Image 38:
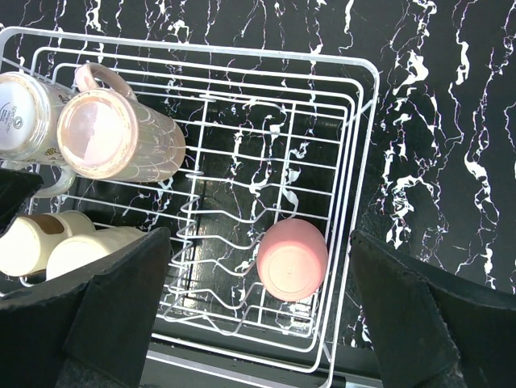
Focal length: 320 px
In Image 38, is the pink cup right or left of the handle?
right
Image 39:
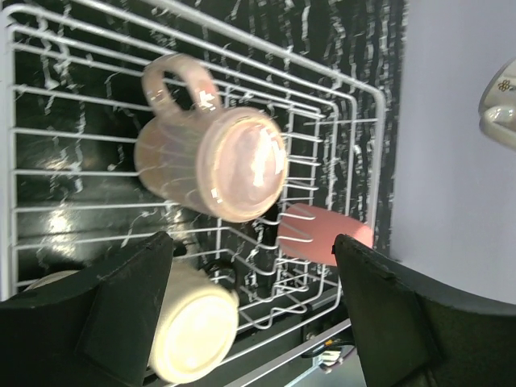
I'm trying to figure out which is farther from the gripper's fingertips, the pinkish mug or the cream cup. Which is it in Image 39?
cream cup
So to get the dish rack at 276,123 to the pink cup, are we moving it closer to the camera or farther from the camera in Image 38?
closer
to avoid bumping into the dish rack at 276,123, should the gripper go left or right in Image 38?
left
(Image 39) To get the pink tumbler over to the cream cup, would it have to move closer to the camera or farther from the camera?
closer
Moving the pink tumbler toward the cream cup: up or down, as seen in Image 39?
down
